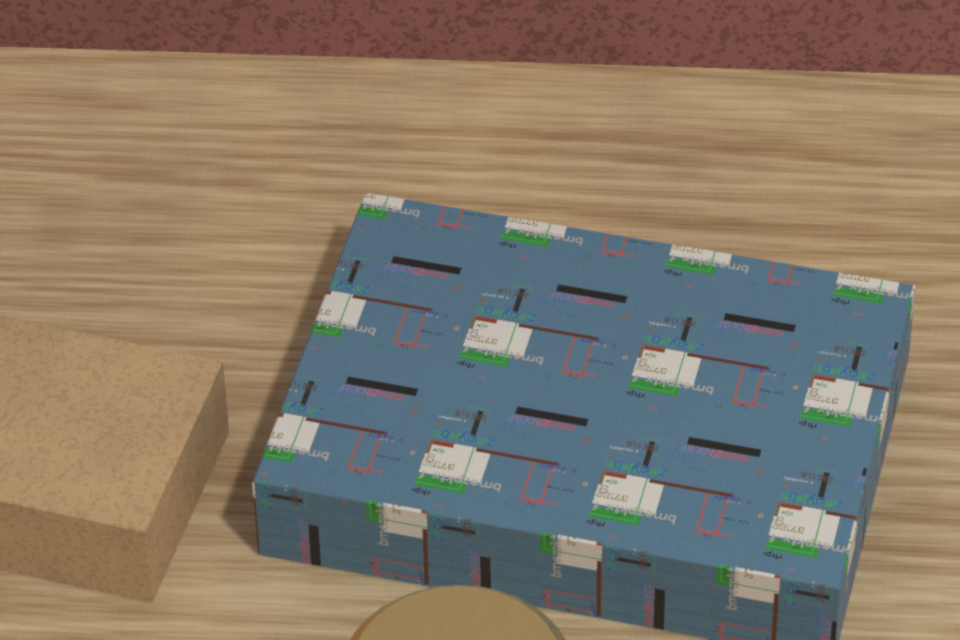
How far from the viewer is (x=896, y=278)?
152.2 centimetres

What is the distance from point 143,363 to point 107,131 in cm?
17.0

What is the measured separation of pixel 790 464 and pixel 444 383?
0.127 metres

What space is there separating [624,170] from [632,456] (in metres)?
0.190

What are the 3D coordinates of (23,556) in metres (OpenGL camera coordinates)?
(-0.161, -0.083, -1.417)

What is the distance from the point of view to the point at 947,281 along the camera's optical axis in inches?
59.86

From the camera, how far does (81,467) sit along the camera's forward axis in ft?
4.619

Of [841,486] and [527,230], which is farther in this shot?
[527,230]

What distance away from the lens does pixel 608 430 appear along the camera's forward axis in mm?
1415

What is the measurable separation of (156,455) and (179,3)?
38.5 cm

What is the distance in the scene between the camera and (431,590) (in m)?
1.271

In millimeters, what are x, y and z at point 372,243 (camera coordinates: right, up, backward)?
(-40, 28, -1481)

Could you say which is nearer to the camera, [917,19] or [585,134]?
[585,134]

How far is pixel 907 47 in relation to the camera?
5.715 feet

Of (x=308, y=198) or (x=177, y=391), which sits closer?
(x=177, y=391)

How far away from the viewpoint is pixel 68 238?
5.062 ft

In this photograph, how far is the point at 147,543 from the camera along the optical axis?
4.573 feet
